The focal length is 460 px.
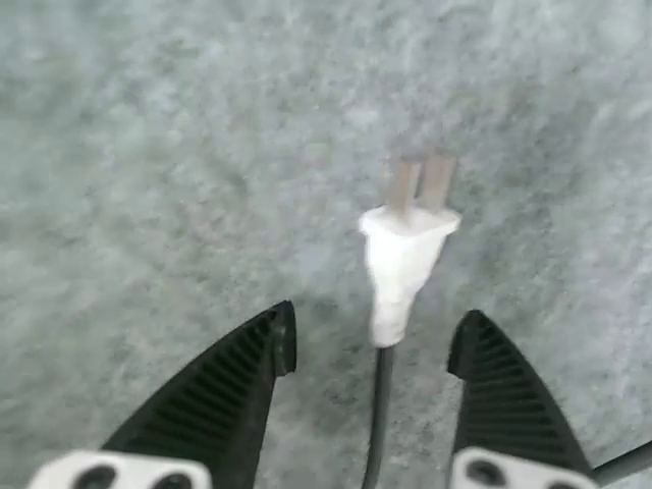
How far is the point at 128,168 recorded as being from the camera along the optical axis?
4.22 inches

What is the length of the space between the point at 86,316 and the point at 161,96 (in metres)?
0.061

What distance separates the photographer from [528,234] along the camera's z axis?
132 mm

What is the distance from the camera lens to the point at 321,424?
0.150 metres

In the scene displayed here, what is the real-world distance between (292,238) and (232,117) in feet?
0.111

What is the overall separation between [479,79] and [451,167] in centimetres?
2.2

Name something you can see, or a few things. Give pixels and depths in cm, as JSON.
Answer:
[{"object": "two-prong plug", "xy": [408, 254], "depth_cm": 11.3}]

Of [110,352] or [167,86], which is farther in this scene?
[110,352]

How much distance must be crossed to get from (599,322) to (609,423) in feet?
0.163

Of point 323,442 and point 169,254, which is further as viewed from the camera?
point 323,442

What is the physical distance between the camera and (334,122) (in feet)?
0.360

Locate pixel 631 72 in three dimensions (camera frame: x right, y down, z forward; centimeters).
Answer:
(7.5, -4.4, 11.6)

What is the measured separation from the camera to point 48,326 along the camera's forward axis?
121 millimetres

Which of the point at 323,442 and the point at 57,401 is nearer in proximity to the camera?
the point at 57,401

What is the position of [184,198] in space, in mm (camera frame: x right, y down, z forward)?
(-37, -11, 112)

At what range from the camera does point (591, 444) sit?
0.577 ft

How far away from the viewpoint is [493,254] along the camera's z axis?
0.435 feet

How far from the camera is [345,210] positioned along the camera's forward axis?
0.393 feet
